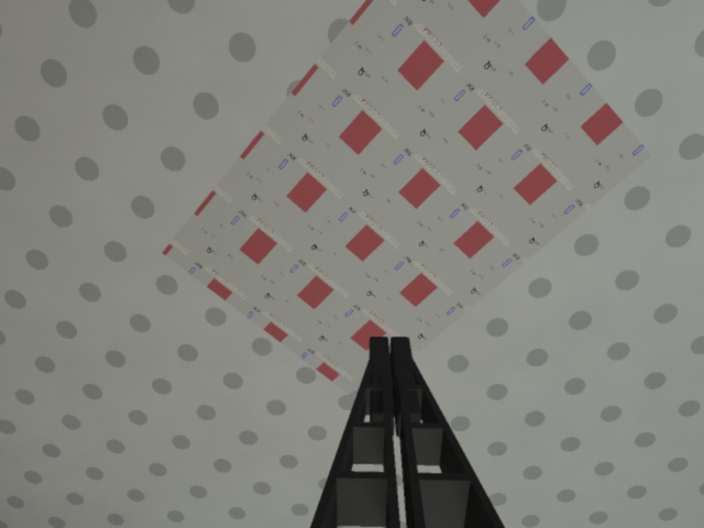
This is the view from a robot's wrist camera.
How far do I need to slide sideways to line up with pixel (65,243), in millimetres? 243 mm left, more or less.
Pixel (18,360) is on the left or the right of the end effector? left
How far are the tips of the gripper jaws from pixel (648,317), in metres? Around 0.302 m, I'd say.
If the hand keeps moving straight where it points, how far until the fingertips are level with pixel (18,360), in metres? Approximately 0.193 m.
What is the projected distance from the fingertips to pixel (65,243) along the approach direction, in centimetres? Roughly 19.3 cm ahead of the tips.
